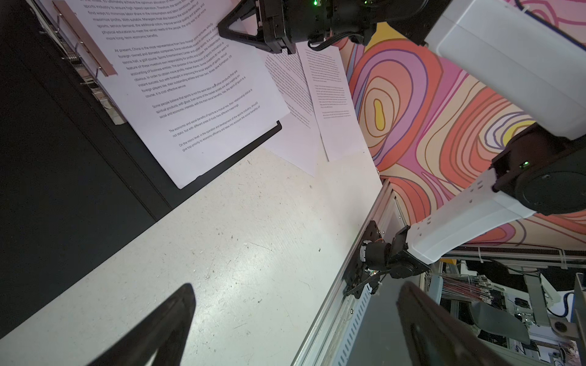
The gripper is lined up with the page at pixel <192, 89> once it moves 14 cm to the left and 7 cm up.
